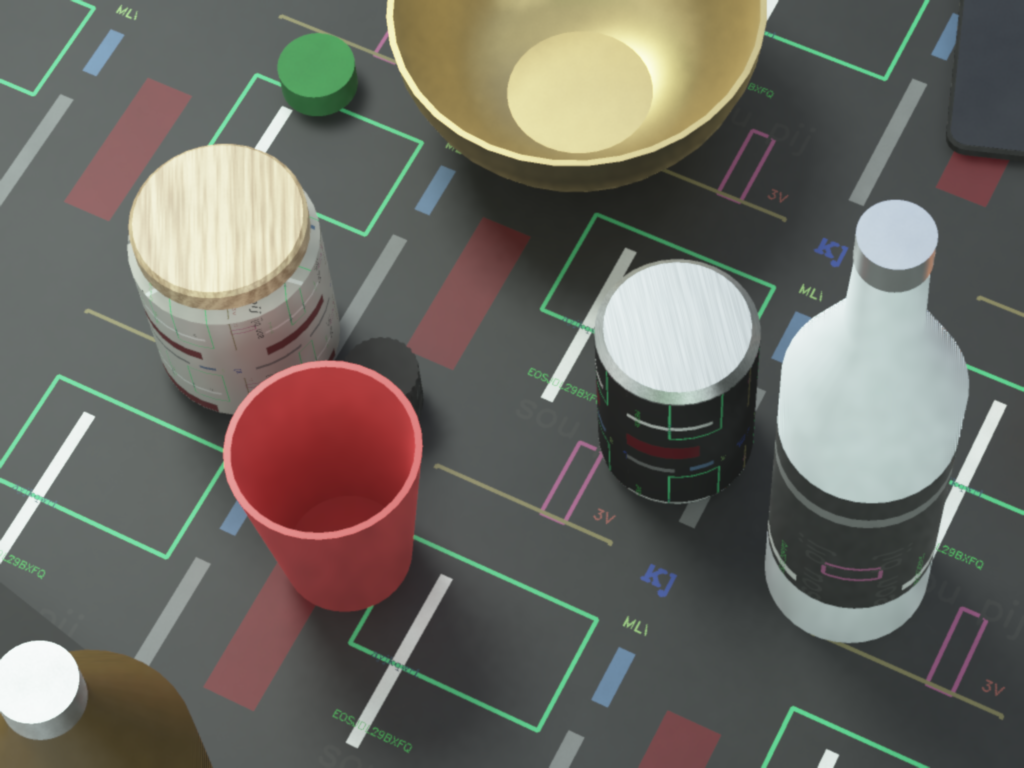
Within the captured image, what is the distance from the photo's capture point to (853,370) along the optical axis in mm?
1060

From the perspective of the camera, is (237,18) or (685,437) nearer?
(685,437)

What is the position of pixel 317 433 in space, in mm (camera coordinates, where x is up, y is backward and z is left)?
(-23, -1247, 89)

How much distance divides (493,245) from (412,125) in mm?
84

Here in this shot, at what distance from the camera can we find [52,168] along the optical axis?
4.567 feet

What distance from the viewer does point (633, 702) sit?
48.86 inches

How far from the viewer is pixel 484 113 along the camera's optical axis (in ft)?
4.545

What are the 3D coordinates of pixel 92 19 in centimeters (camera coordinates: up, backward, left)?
(19.3, -143.5, 22.2)

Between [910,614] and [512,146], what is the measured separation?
31.7cm

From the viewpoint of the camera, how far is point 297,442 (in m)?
1.246

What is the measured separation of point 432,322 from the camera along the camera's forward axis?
4.394 ft

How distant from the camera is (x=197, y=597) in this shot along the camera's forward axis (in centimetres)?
127.6

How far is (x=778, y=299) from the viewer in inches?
52.60

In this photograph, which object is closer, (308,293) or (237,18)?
(308,293)

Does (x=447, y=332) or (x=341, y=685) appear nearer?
(x=341, y=685)

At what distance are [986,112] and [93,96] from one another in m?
0.459

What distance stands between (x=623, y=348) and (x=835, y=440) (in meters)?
0.148
